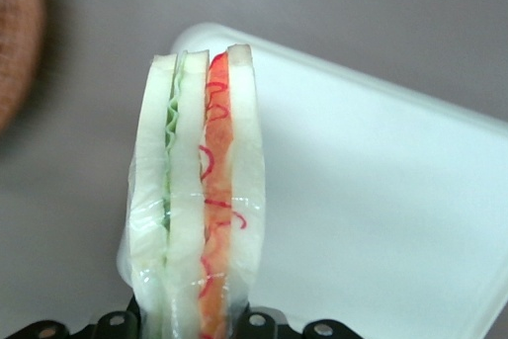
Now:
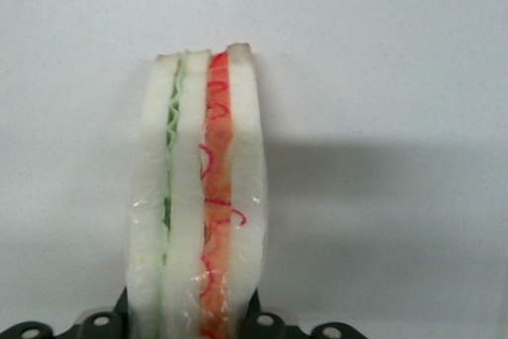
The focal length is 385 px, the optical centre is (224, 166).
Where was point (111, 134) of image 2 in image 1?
[294, 184]
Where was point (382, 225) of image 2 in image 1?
[419, 273]
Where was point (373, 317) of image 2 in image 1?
[394, 320]
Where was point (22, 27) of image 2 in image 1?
[270, 114]
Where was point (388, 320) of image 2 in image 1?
[402, 324]
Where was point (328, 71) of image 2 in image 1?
[423, 187]
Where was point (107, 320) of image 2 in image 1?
on the gripper
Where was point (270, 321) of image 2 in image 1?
on the gripper
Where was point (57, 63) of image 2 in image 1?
[282, 139]
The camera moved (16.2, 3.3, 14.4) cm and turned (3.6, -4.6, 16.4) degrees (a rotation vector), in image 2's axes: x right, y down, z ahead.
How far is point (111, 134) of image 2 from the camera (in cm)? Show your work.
Same point in image 1: (294, 184)
Lens distortion: small
Corrected for the turn = (294, 184) rotated by (-3.6, 4.6, -16.4) degrees = (332, 183)
Disparity in x = 332 - 111 = 221 px
Pixels from centre = 332 - 224 = 108 px
Depth = (focal length * move right - pixels from centre * move ahead) / disparity = (385 * 16.2 - 108 * 14.4) / 221 = (6237 - 1555.2) / 221 = 4681.8 / 221 = 21.2 cm
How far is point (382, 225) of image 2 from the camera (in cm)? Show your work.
Same point in image 1: (419, 273)
Lens distortion: small
Corrected for the turn = (419, 273) rotated by (-3.6, 4.6, -16.4) degrees = (490, 237)
Disparity in x = 490 - 382 = 108 px
Pixels from centre = 490 - 224 = 266 px
Depth = (focal length * move right - pixels from centre * move ahead) / disparity = (385 * 16.2 - 266 * 14.4) / 108 = (6237 - 3830.4) / 108 = 2406.6 / 108 = 22.3 cm
